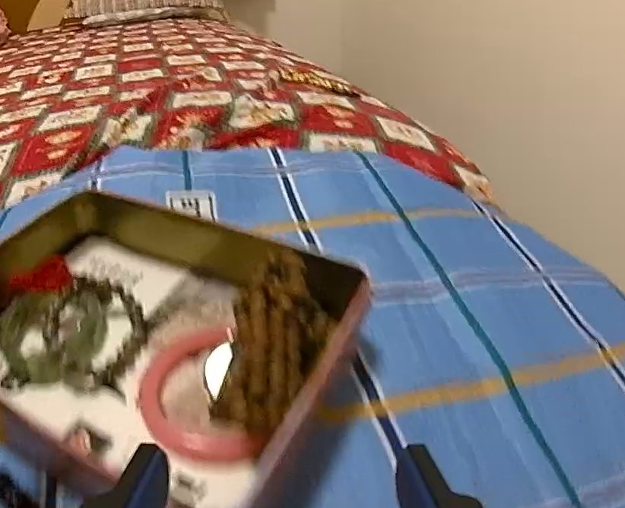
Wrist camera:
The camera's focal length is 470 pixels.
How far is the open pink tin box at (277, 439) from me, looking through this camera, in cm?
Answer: 14.3 cm.
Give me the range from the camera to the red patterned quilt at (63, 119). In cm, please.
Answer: 50.6 cm.
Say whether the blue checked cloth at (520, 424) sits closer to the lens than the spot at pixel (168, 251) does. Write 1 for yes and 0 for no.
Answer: 1
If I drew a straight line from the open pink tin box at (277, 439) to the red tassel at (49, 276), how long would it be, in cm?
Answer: 16.2 cm.
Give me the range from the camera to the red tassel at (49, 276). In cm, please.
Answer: 22.4 cm.
